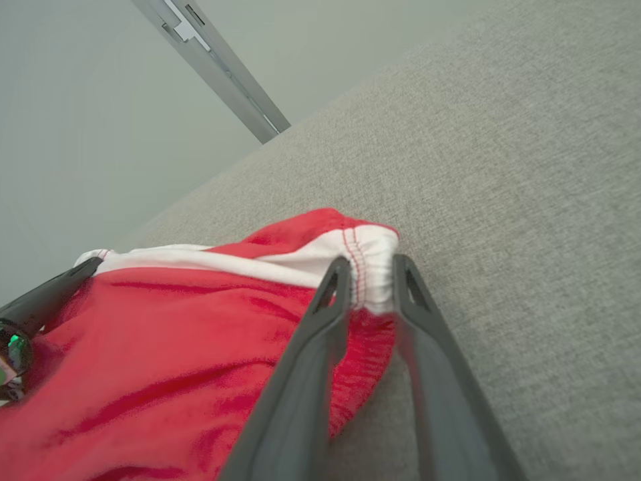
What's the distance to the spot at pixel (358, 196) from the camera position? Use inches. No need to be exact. 7in.
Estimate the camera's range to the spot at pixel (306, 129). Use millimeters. 299mm.
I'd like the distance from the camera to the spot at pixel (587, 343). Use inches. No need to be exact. 3in.
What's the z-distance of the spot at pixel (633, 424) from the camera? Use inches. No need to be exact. 3in.
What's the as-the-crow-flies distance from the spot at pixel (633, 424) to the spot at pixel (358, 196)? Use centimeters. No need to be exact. 14cm.
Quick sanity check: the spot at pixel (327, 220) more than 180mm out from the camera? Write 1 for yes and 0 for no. 0
